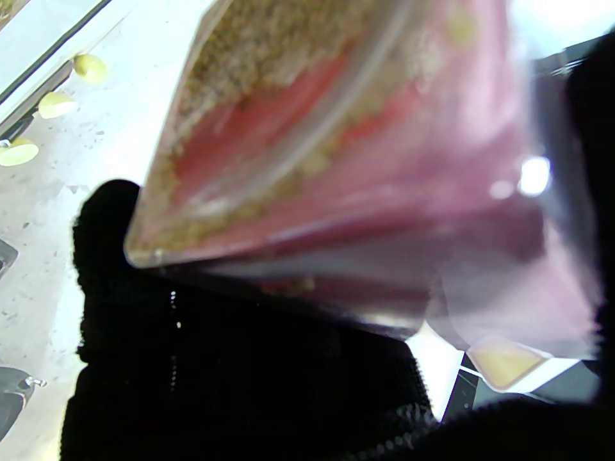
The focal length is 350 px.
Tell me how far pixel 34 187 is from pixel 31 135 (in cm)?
7.2

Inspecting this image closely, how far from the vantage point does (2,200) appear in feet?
1.460

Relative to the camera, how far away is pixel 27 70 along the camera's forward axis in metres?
0.472

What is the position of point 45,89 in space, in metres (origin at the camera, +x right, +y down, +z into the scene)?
(-0.362, -0.195, 0.483)

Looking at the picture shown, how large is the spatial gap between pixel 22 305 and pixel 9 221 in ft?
0.356

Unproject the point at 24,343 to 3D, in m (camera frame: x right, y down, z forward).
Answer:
(-0.362, 0.145, 0.448)

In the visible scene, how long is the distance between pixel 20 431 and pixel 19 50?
0.501m

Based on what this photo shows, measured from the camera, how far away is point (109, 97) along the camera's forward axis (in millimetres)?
523

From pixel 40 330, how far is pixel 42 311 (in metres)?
0.025

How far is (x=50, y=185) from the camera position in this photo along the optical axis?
0.473m

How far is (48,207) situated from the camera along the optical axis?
46.9 cm

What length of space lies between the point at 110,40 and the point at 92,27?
2.8 centimetres

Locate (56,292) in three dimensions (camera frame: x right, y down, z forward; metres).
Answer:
(-0.334, 0.082, 0.466)

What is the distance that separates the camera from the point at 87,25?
0.522 m

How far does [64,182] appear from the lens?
48.1cm

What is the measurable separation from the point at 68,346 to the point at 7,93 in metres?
0.345

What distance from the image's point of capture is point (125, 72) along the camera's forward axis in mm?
540

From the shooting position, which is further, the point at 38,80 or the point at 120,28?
the point at 120,28

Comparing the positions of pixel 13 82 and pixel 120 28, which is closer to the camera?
pixel 13 82

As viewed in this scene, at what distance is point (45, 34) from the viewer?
48.5cm
